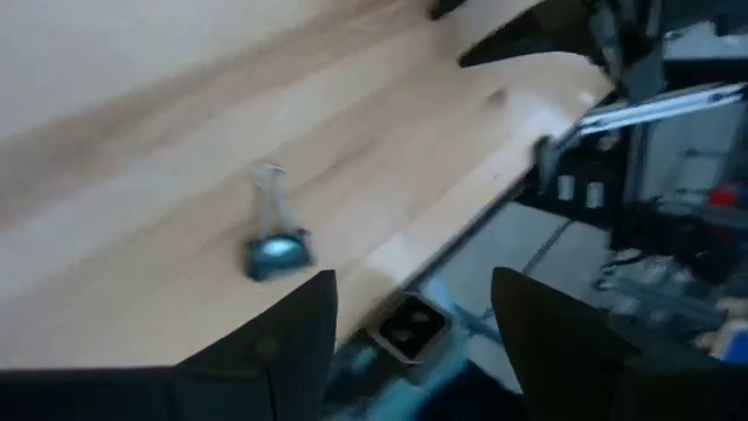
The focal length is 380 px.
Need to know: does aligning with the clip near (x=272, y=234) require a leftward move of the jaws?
yes
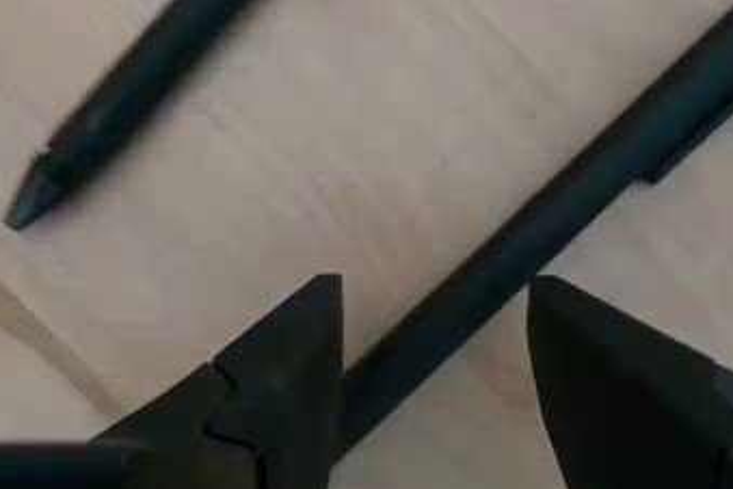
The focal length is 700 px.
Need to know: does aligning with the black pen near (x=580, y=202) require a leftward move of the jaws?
no
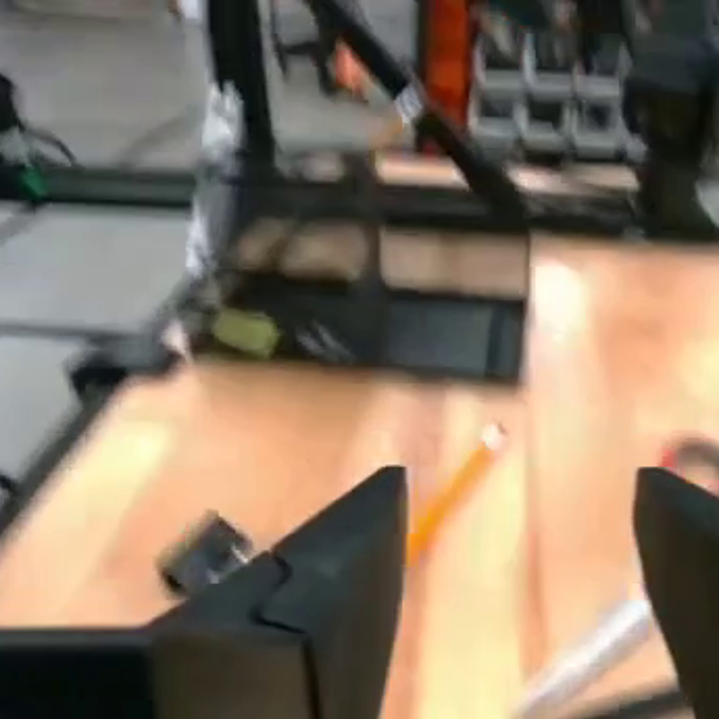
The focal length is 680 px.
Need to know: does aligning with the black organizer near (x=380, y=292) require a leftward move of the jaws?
yes
